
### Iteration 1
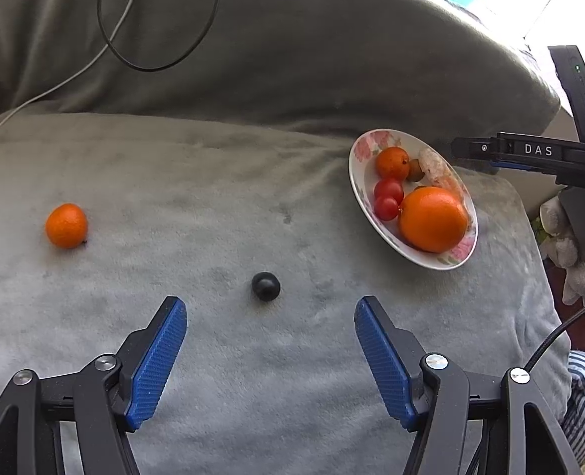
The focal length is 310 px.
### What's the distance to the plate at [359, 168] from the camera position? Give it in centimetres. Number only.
31.1

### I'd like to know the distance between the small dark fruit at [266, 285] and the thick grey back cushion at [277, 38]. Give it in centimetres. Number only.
23.5


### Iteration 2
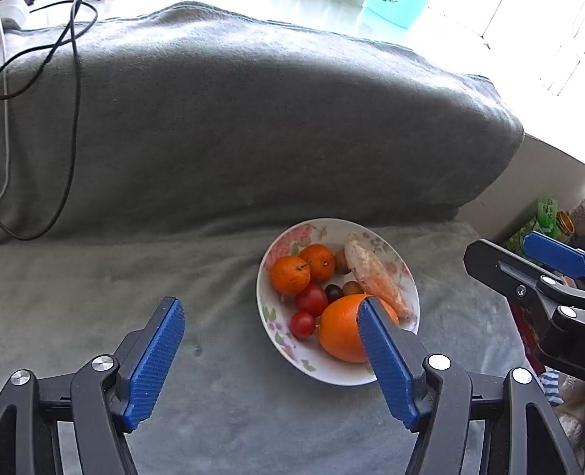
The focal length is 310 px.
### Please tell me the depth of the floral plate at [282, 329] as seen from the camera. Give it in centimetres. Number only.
27.4

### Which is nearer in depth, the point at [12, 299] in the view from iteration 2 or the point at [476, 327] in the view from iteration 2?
point at [12, 299] in the view from iteration 2

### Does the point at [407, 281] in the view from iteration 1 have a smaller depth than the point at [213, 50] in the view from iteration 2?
Nope

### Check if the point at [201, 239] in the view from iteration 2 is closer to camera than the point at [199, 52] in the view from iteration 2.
Nope

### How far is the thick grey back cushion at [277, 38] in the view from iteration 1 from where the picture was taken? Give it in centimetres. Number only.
25.8

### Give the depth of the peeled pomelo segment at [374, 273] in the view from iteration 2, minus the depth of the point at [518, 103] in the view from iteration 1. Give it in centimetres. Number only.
-4.5

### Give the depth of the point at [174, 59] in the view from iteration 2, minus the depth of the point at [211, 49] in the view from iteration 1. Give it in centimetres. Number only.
-8.0

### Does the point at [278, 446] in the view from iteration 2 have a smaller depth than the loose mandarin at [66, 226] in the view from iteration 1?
Nope

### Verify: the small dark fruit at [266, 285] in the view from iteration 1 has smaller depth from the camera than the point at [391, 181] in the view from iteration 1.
Yep

